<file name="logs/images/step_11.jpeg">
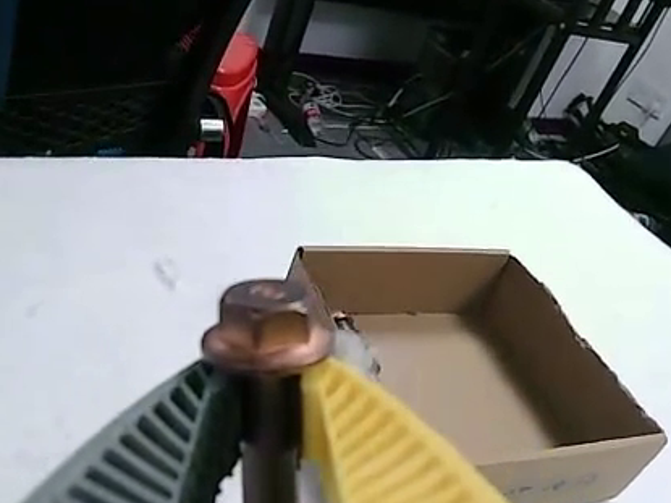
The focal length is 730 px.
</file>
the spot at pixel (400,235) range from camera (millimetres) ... 477
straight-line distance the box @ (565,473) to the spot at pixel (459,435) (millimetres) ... 50
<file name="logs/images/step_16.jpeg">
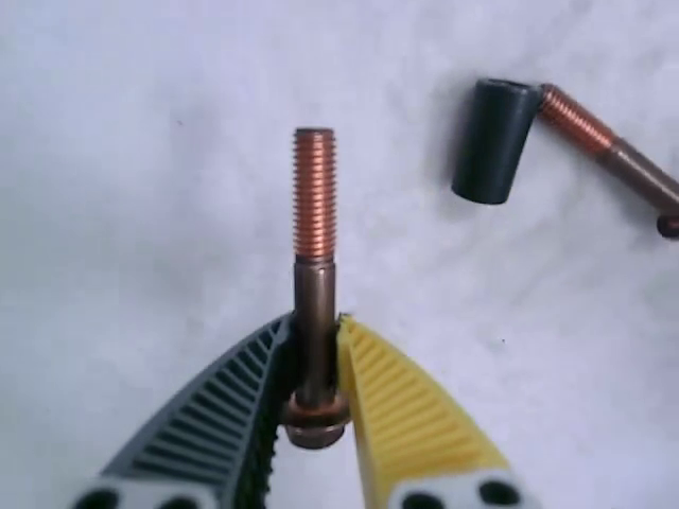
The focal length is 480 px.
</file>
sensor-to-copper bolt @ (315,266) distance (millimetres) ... 113
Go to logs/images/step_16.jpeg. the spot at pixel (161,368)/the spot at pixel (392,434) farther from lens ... spot at pixel (161,368)
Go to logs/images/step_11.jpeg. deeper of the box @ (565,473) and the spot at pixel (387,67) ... spot at pixel (387,67)
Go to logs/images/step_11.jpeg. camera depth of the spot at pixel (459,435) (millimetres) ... 354
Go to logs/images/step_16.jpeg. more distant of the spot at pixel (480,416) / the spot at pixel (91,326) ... spot at pixel (480,416)
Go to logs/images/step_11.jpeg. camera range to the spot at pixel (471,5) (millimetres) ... 2007
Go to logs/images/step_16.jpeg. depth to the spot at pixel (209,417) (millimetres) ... 90
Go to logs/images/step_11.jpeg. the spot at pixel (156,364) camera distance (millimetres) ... 322
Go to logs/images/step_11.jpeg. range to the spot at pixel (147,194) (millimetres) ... 407
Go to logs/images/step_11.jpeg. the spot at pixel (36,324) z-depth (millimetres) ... 313
